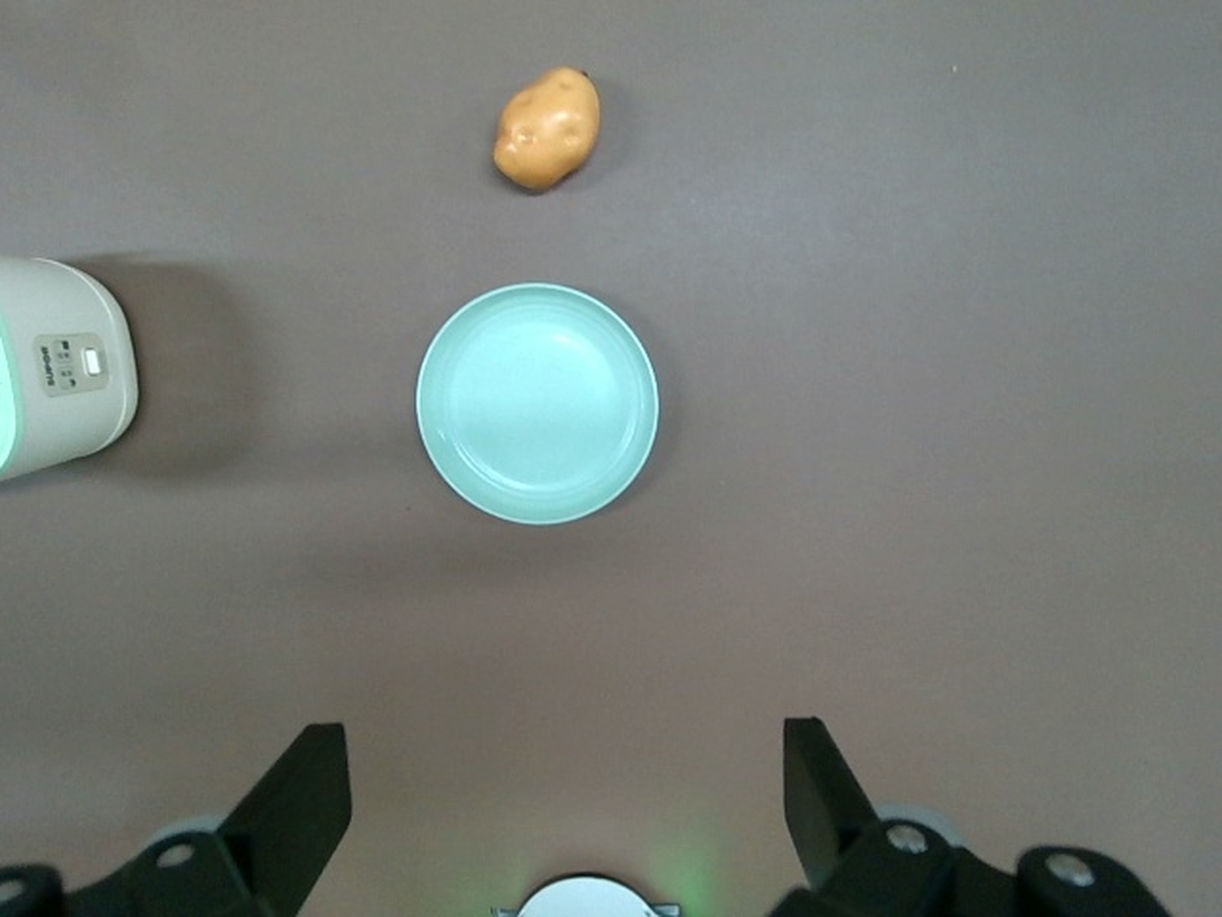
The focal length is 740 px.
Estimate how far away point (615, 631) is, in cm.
66.7
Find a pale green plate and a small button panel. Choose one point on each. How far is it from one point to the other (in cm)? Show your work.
Pale green plate: at (537, 405), depth: about 61.6 cm
Small button panel: at (81, 360), depth: about 53.9 cm
Difference across the image: about 33.1 cm
Depth difference = 61.6 - 53.9 = 7.7 cm
Total distance = sqrt(difference across the image^2 + depth difference^2) = sqrt(33.1^2 + 7.7^2) = 34.0 cm
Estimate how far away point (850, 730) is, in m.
0.688
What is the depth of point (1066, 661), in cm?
67.2
